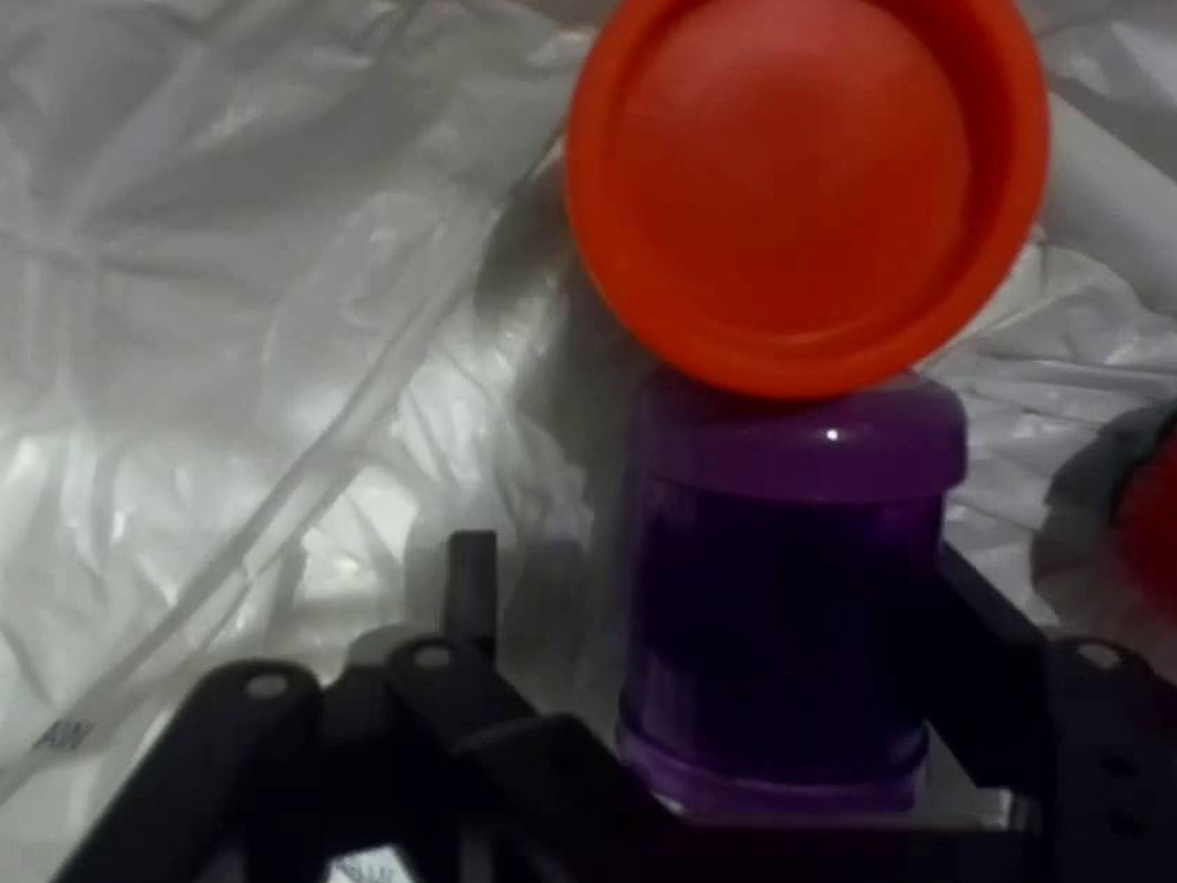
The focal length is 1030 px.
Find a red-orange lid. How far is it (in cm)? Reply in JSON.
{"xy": [806, 127], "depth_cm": 10.9}
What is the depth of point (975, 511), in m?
0.16
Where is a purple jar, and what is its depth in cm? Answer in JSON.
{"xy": [788, 492], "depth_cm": 12.6}
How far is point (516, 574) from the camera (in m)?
0.16
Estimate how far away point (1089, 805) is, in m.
0.09
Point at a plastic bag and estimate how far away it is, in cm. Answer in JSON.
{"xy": [163, 340], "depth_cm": 15.0}
